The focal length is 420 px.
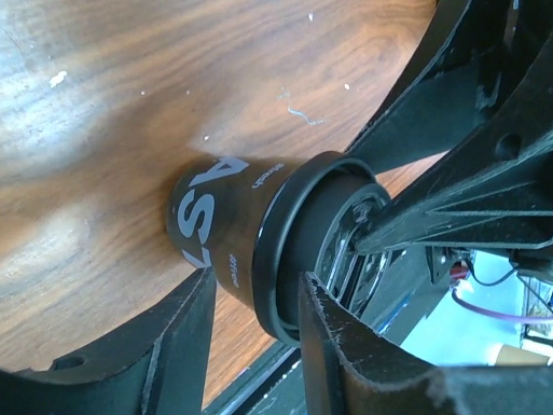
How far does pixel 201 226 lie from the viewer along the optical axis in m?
0.20

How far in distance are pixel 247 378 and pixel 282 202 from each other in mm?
207

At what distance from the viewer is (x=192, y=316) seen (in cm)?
10.1

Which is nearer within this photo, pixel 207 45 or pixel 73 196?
pixel 73 196

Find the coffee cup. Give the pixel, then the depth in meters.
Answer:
(223, 208), 0.186 meters

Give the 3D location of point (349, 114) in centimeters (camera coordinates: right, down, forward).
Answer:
(5.9, -7.5, 33.9)

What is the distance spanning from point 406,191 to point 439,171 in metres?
0.02

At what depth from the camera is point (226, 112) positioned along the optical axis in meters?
0.25

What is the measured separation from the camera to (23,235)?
18.7 cm

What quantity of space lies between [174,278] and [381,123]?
0.15 metres

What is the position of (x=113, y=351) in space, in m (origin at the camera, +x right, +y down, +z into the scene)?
(-0.030, 0.026, 0.076)

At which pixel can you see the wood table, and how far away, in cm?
(90, 106), 19.6 cm

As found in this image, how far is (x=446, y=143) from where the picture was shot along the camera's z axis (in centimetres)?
20.1

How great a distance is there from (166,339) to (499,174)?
130 millimetres

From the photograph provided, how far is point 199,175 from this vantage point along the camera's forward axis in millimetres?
217

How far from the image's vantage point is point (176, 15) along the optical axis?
216mm

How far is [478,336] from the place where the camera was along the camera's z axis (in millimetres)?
702

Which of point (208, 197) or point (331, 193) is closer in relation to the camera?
point (331, 193)

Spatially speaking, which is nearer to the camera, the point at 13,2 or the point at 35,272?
the point at 13,2
